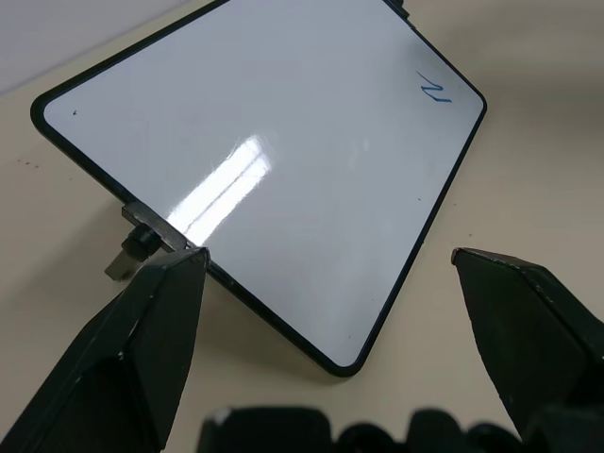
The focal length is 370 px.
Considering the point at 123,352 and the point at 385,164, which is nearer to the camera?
the point at 123,352

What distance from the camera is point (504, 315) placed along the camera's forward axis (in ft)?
0.259

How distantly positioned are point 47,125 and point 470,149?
0.288 m

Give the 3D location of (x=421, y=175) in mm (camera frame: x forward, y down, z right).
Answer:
(255, -37, 81)

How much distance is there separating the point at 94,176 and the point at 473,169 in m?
0.258

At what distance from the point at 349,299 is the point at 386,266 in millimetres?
32

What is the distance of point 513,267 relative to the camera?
0.077 meters

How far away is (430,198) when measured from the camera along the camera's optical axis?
0.248 m

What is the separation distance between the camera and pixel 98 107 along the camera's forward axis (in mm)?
178

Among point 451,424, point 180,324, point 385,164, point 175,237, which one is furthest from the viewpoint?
point 385,164

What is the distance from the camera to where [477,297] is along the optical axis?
9.1 cm

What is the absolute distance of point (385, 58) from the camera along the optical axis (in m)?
0.291

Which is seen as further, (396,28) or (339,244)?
(396,28)

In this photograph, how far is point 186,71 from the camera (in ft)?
0.677

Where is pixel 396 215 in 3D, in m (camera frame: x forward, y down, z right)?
(0.233, -0.008, 0.059)

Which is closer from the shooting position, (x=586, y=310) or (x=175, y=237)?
(x=586, y=310)

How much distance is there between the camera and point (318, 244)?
0.678ft

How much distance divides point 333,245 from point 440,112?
0.158 m

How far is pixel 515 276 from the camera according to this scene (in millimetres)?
76

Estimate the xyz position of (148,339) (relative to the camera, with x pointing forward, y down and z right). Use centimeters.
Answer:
(6.4, 1.9, -2.7)

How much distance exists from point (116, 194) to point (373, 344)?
147 millimetres

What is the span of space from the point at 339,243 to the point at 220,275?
0.071 m

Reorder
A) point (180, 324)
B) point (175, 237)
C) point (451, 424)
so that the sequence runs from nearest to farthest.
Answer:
point (451, 424), point (180, 324), point (175, 237)
